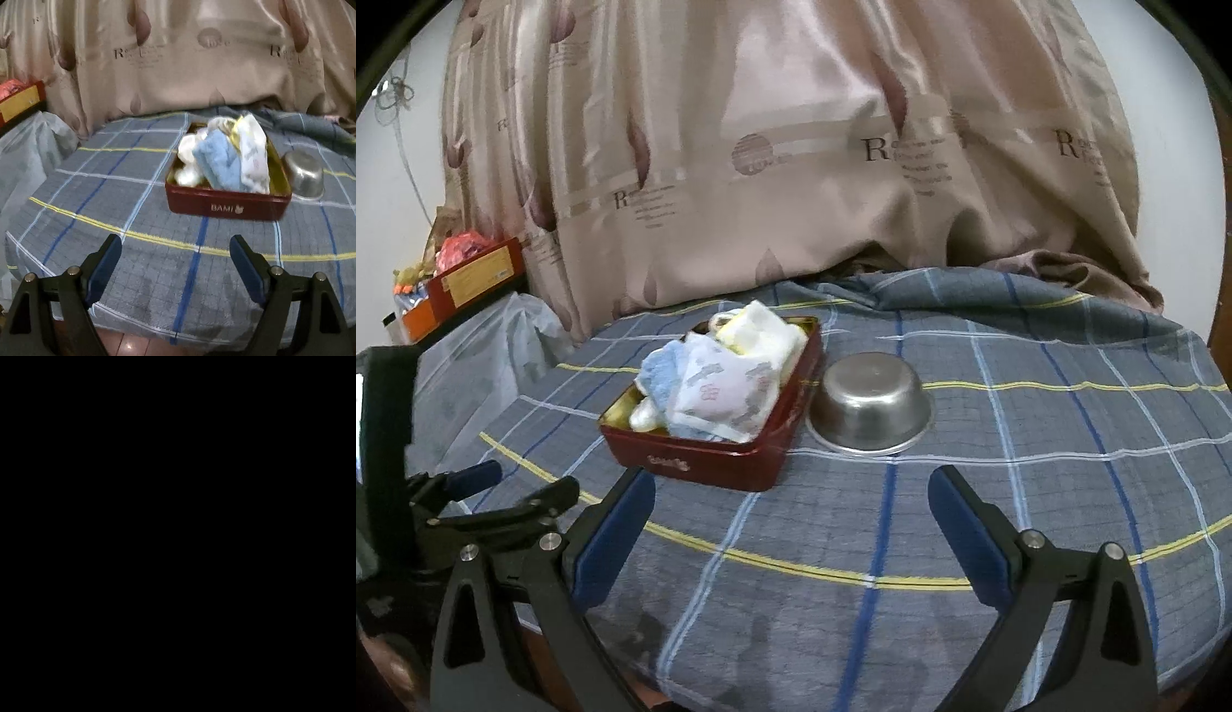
(1) dist the beige curtain @ [794, 165] to the light blue towel @ [658, 373]?
Solution: It comes to 42.1 centimeters.
(2) So how far away from us is the red tin box @ [706, 465] in this picture?
Solution: About 25.4 centimeters from the camera.
(3) Measure the straight-line distance from the white patterned cloth @ [723, 397] to the spot at pixel [522, 250].
Solution: That's roughly 101.3 centimeters.
(4) Which object, the grey-blue checked cloth @ [1041, 465] or the light blue towel @ [658, 373], has more distance to the camera?
Solution: The light blue towel, it's more distant.
(5) Guess how far the beige curtain @ [794, 165] is from the lens.
Solution: Close to 49.0 centimeters.
